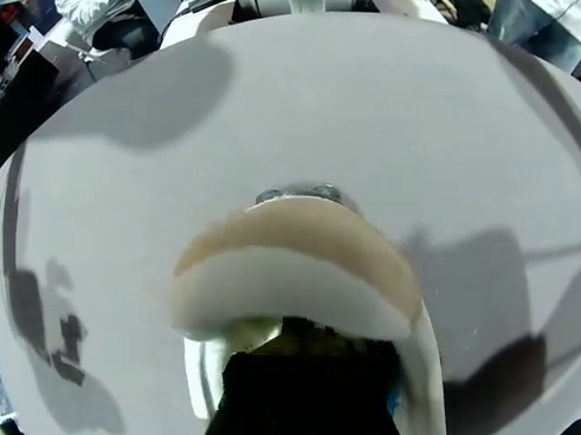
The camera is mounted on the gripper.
From the lens, the surface at x=400, y=125 is about 0.16 meters away.
From the surface at x=427, y=209 to the surface at x=398, y=194 it is 0.02 meters.
The distance from the camera to the surface at x=328, y=151 comes out to 0.16 meters.
A string stretched from the surface at x=400, y=125 to the surface at x=143, y=329 would measure 0.24 meters.
Straight-line distance, the surface at x=262, y=167 to the surface at x=328, y=151: 0.04 meters.
The depth at the surface at x=398, y=194 is 0.15 meters.
The estimated depth of the surface at x=492, y=391 from the camera is 0.11 meters.
